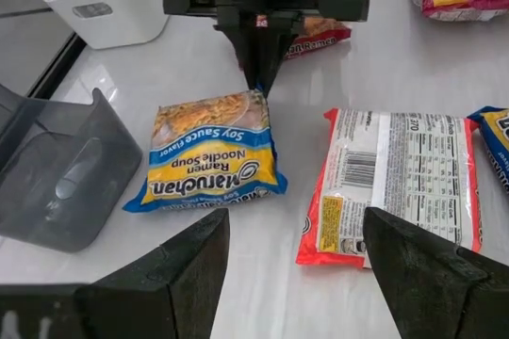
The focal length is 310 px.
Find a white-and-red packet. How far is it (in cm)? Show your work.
Location: (395, 184)
Edges: (316, 186), (478, 194)
Size in pixels = √((478 − 316)² + (194 − 186)²) = 162 px
Physical size ≈ 10.7 cm
Distance from the camera = focal length × physical size ÷ size in pixels = 310 × 10.7 ÷ 162 = 20.5 cm
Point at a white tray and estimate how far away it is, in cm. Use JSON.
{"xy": [107, 18], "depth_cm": 40.9}
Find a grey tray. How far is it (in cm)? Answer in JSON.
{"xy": [32, 160], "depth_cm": 35.8}
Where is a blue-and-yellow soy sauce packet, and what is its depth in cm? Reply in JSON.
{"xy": [210, 151], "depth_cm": 26.8}
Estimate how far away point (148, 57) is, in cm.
42.6
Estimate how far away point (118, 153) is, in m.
0.29
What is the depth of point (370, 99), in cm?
29.9
